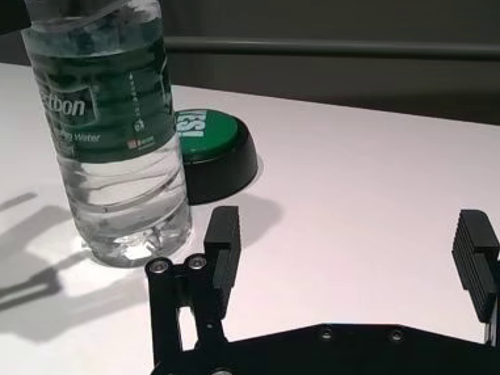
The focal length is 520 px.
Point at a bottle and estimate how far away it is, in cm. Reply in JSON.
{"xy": [103, 62], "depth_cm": 22.7}
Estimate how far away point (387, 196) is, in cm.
35.1
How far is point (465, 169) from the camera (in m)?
0.380
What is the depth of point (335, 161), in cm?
39.0
